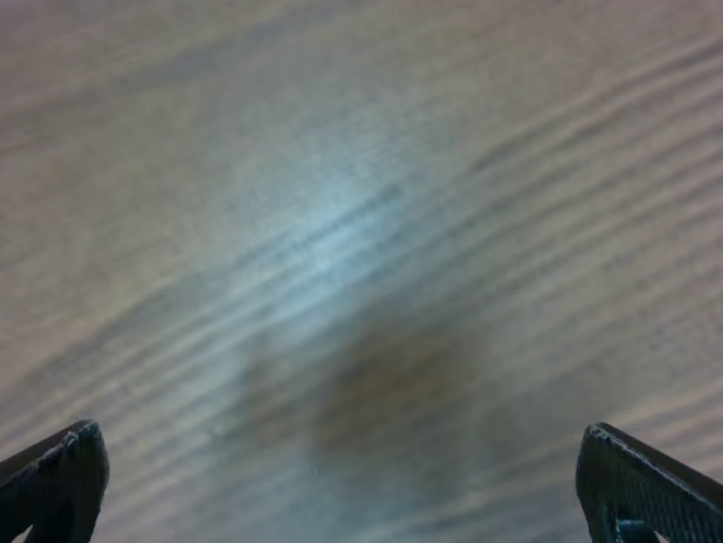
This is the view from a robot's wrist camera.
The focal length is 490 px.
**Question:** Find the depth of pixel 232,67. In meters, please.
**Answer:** ~0.207m.

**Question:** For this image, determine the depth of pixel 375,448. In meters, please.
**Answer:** ~0.194m.

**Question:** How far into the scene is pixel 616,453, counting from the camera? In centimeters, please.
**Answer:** ~8.4cm.

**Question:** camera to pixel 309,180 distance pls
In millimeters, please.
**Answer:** ~202mm.

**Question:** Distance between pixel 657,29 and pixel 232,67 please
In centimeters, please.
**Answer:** ~17.7cm.

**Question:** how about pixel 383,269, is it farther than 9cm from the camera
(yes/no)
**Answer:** Yes.

